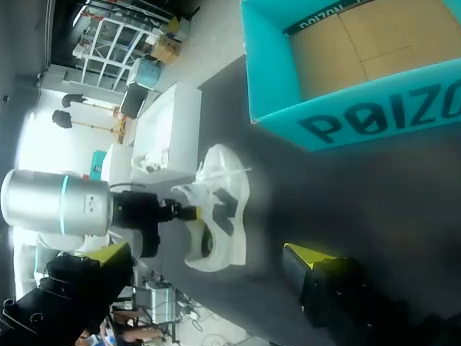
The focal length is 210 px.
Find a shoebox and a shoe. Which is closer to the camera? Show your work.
Shoebox: at (166, 50), depth: about 286.6 cm
Shoe: at (219, 192), depth: about 44.1 cm
Compare the depths: 44.1 < 286.6
Closer to the camera: shoe
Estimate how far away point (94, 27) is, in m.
3.15
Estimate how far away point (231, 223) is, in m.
0.44
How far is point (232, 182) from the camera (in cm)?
43.9
